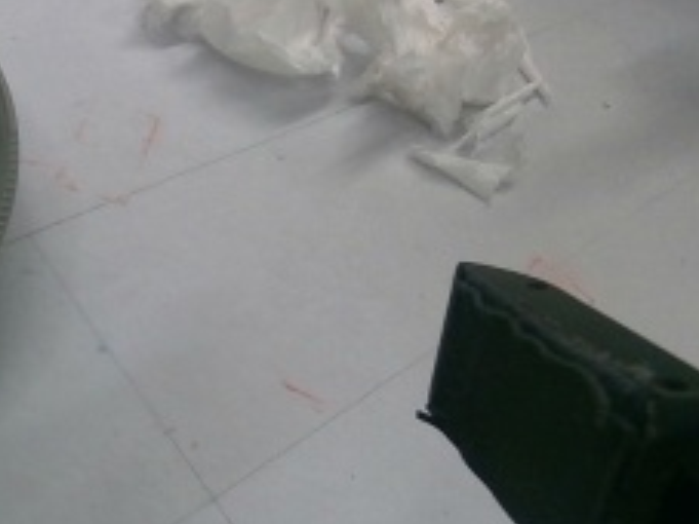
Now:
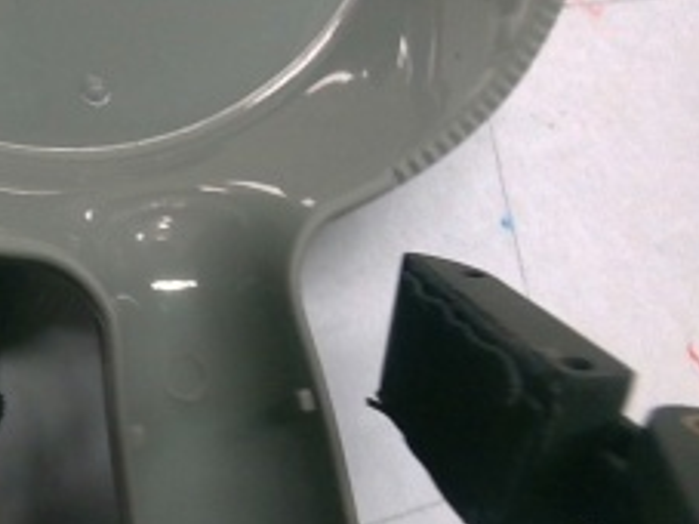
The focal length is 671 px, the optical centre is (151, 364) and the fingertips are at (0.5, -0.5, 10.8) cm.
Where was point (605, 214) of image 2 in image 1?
[179, 318]
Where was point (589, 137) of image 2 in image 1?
[148, 274]
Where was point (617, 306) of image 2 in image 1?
[214, 374]
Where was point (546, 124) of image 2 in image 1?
[111, 277]
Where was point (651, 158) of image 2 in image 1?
[201, 273]
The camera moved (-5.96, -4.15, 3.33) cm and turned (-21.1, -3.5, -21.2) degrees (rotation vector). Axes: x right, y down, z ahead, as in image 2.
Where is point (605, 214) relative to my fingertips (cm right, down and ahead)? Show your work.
In image 1: (179, 318)
Lens distortion: small
Corrected for the turn = (179, 318) rotated by (21.1, 3.5, 21.2) degrees = (289, 80)
Shift in x = 289 - 605 = -316 px
Pixels from centre = 289 - 151 = 138 px
Depth = (focal length * move right - pixels from centre * move ahead) / shift = (671 * (-5.96) - 138 * 3.33) / (-316) = (-3999.16 - 459.54) / (-316) = -4458.7 / (-316) = 14.1 cm
Right of the camera = (x - centre x) * depth / focal length = (605 - 151) * 14.1 / 671 = 9.5 cm
Down from the camera = (y - centre y) * depth / focal length = (214 - 364) * 14.1 / 671 = -3.2 cm
From the fingertips = (right, down, depth) - fingertips = (9.5, -3.2, 14.1) - (0.5, -0.5, 10.8) = (9.0, -2.7, 3.3) cm
If I closed now, would that point be between the fingertips? no
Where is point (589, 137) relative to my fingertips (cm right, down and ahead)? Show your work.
In image 1: (148, 274)
Lens distortion: small
Corrected for the turn = (148, 274) rotated by (21.1, 3.5, 21.2) degrees = (278, 16)
Shift in x = 278 - 589 = -311 px
Pixels from centre = 278 - 151 = 127 px
Depth = (focal length * move right - pixels from centre * move ahead) / shift = (671 * (-5.96) - 127 * 3.33) / (-311) = (-3999.16 - 422.91) / (-311) = -4422.07 / (-311) = 14.2 cm
Right of the camera ~ 9.4 cm
Down from the camera ~ -4.9 cm
From the fingertips = (right, down, depth) - fingertips = (9.4, -4.9, 14.2) - (0.5, -0.5, 10.8) = (8.9, -4.4, 3.4) cm
If I closed now, would that point be between the fingertips? no
